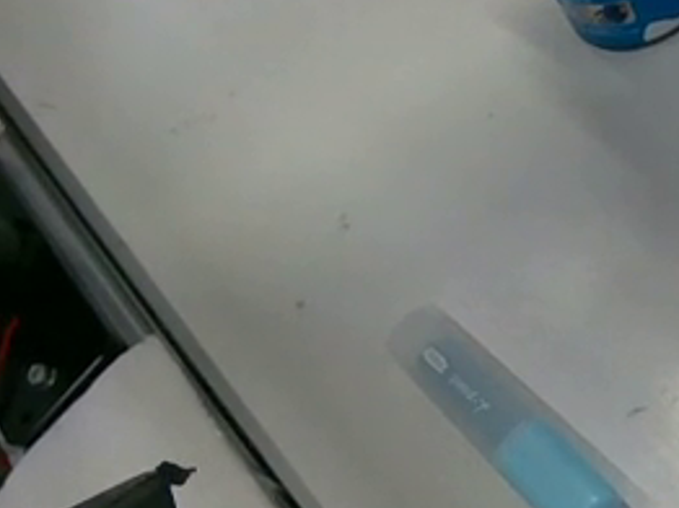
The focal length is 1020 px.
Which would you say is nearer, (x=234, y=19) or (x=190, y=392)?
(x=190, y=392)

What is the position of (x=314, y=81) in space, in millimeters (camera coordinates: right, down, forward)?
(-10, -80, 501)

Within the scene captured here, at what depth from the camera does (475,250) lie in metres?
0.403

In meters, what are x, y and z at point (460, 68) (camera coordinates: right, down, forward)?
(0.054, -0.080, 0.453)

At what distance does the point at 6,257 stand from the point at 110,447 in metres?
0.121

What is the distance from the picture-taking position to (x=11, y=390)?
0.504 m

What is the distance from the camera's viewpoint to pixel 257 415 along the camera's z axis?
427 mm

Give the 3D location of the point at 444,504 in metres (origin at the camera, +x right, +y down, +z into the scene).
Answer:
(0.037, 0.090, 0.358)

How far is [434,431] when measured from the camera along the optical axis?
1.230 feet

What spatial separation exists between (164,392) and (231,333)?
0.125ft

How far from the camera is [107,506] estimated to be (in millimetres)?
130

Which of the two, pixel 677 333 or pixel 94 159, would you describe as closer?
pixel 677 333

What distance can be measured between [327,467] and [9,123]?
334 mm

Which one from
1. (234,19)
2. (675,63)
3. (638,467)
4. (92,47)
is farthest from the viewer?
(92,47)

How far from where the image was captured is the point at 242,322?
45.5cm

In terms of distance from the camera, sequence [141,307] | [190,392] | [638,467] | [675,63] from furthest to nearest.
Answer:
[141,307] → [190,392] → [675,63] → [638,467]

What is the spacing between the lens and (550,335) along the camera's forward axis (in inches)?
14.40

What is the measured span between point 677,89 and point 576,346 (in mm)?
109

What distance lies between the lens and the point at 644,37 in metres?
0.397

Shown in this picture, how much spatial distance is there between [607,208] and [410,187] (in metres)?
0.092

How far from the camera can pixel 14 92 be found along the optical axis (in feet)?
2.110

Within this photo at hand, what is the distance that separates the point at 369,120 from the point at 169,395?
5.87 inches
